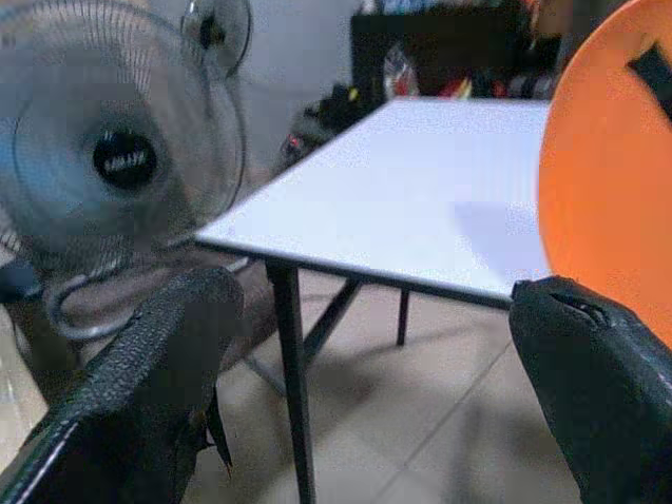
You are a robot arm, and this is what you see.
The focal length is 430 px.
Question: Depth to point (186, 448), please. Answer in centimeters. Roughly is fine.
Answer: 7 cm

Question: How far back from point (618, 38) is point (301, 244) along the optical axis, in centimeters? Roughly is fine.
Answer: 22 cm

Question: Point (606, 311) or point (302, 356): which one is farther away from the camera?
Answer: point (302, 356)

